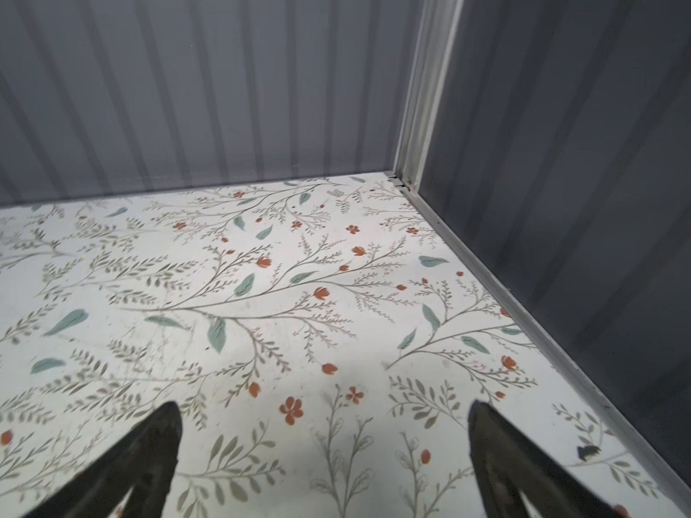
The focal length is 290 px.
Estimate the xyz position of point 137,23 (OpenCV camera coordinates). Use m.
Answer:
(-0.241, -0.255, 0.315)

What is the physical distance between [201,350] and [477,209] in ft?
1.131

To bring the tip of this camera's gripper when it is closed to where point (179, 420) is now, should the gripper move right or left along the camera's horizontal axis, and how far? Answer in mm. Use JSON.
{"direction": "left", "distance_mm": 43}

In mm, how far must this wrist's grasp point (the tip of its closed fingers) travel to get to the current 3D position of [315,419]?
120

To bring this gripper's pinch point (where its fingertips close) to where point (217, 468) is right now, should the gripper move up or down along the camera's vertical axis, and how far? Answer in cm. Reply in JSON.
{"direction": "down", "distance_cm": 7.1}

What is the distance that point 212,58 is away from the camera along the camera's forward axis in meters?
0.357

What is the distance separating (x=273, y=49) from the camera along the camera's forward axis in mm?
371

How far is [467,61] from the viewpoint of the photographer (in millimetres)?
363

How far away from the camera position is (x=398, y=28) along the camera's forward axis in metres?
0.400

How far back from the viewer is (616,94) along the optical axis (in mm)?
231

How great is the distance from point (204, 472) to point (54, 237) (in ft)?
1.045

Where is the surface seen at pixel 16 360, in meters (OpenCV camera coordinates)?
(-0.254, 0.074, 0.209)

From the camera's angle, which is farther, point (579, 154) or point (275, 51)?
point (275, 51)

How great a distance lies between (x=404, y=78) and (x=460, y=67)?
90mm

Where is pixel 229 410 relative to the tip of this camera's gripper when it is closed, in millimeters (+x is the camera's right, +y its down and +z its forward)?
(-74, 50, 105)

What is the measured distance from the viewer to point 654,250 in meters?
0.224

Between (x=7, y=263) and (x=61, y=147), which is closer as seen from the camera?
(x=7, y=263)

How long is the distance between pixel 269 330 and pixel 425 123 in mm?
381

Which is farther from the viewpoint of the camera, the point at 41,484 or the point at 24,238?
the point at 24,238

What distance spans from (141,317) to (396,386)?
224 millimetres

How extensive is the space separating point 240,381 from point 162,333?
3.31 inches

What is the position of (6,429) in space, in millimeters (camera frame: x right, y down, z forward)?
(-222, 104, 177)

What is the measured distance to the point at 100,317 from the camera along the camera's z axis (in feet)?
0.799

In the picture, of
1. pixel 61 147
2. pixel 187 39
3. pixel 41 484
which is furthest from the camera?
pixel 61 147

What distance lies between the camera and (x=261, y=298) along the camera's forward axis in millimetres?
274

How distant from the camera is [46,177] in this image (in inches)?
14.81

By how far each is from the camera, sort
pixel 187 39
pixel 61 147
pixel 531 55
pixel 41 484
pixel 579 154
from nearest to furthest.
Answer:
pixel 41 484, pixel 579 154, pixel 531 55, pixel 187 39, pixel 61 147
